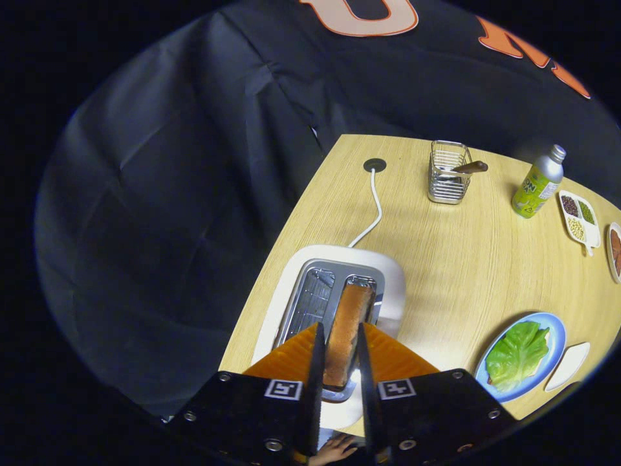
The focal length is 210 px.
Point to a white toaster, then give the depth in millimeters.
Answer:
(397,285), 169 millimeters

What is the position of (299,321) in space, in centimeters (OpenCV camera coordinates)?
(-1.4, 10.2, 19.8)

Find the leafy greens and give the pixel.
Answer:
(517, 355)

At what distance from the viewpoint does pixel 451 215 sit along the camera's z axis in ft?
1.135

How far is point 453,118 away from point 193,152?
0.815 m

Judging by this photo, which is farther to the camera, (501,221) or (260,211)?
(260,211)

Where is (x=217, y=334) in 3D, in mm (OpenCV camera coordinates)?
(-367, 425, 662)

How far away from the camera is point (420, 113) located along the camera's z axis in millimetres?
514

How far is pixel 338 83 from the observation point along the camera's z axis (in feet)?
1.918

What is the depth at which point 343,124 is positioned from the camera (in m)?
0.781

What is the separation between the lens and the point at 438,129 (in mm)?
520

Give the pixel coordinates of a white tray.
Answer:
[570,365]

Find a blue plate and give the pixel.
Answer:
(554, 327)

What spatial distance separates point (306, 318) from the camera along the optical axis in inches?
7.84

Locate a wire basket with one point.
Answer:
(447, 173)

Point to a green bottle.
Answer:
(538, 184)

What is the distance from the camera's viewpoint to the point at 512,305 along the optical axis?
0.211 m

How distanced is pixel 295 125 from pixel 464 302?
0.868 metres

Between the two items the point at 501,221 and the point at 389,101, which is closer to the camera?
the point at 501,221

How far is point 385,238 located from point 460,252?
144 millimetres

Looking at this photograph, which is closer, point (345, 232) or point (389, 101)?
point (345, 232)

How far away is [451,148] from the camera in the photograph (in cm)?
31.5

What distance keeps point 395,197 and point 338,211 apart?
0.129 metres
